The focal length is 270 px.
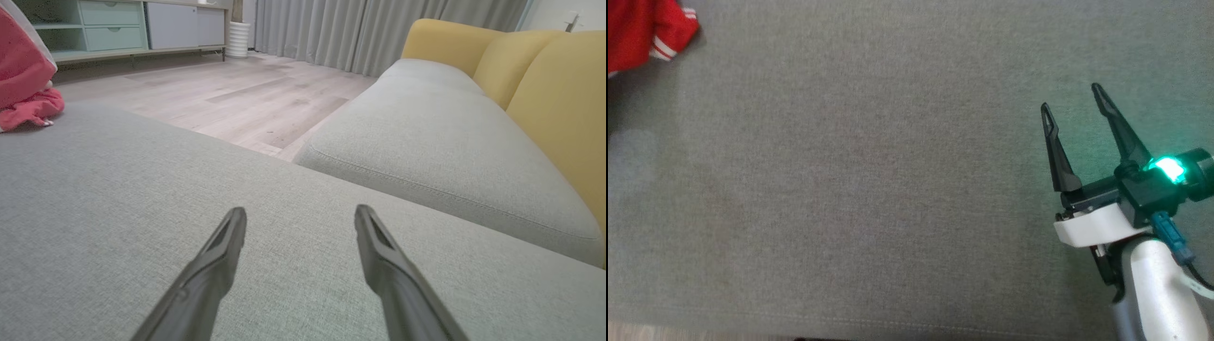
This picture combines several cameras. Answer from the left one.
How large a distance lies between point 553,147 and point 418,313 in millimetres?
938

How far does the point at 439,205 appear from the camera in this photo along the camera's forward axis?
44.4cm

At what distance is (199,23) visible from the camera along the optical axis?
97.40 inches

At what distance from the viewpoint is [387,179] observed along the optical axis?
0.469 metres

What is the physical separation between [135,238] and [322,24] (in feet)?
12.645

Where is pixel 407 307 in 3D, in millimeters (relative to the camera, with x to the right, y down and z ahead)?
(25, 33, 63)

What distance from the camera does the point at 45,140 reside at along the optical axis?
1.044 feet

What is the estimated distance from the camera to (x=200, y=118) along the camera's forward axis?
148.1 centimetres

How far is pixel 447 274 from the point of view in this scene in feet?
0.705

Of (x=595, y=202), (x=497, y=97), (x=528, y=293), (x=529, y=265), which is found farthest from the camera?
(x=497, y=97)

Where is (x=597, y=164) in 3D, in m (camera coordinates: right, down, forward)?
(0.604, -0.013, 0.538)

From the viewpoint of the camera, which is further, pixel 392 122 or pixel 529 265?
pixel 392 122

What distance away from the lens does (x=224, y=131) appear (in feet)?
4.486

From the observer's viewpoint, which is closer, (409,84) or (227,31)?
(409,84)

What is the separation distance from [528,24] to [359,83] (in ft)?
5.008

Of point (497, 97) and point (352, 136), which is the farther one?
point (497, 97)

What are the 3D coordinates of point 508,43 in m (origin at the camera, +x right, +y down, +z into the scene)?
(1.189, -0.732, 1.594)

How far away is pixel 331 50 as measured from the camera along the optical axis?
3.607 meters

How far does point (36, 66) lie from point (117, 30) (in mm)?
1929

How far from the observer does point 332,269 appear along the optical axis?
0.651 ft

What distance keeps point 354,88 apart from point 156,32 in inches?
69.69

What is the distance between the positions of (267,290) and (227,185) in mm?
137

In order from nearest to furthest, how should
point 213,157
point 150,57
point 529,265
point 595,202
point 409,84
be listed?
point 529,265 < point 213,157 < point 595,202 < point 409,84 < point 150,57
